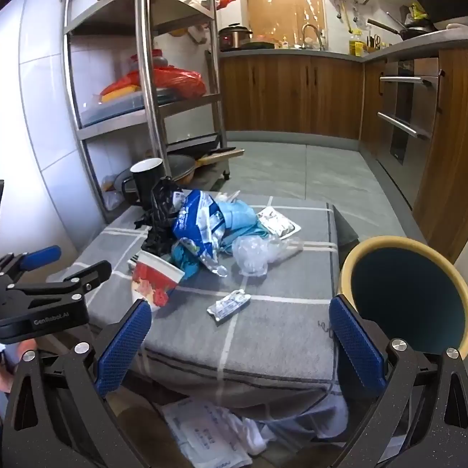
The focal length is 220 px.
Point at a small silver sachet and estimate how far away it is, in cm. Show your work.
Position in the image: (228, 306)
Edge pixels: (212, 317), (245, 293)
Size in pixels = √((245 − 212)² + (317 − 293)²) = 41 px
True size ≈ 5.6 cm
Distance = focal length × true size / size in pixels = 220 × 5.6 / 41 = 30.0 cm
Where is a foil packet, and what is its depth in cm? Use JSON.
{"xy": [278, 221], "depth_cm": 43.3}
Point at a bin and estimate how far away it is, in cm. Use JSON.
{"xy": [345, 273], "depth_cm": 28.3}
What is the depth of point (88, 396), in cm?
4.2
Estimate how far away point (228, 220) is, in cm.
36.6
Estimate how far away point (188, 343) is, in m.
0.25
